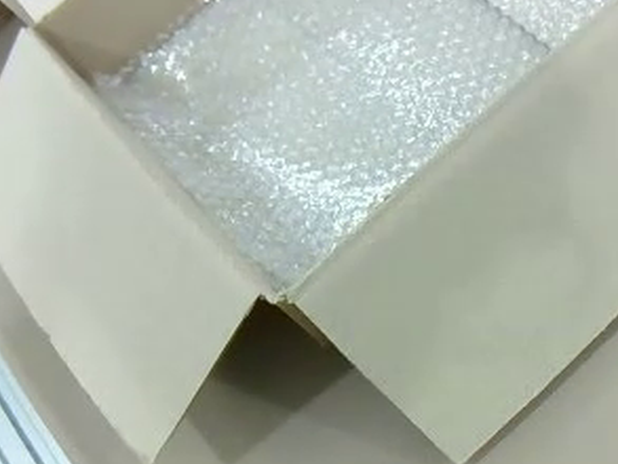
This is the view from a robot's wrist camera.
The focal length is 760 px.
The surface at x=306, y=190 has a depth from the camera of 18.0 in.
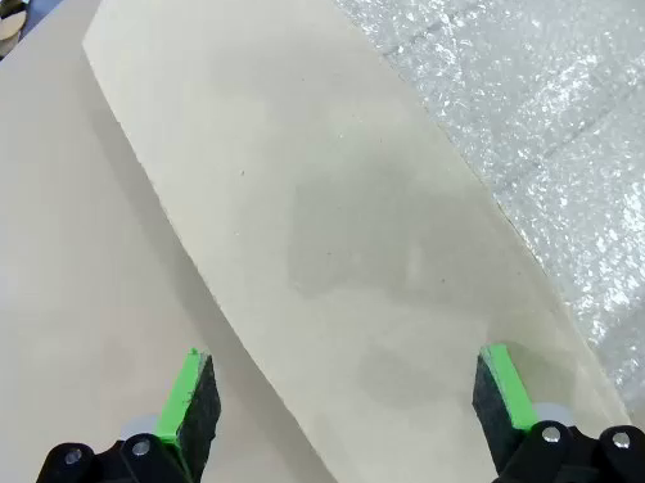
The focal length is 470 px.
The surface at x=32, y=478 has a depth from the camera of 10.4 in.
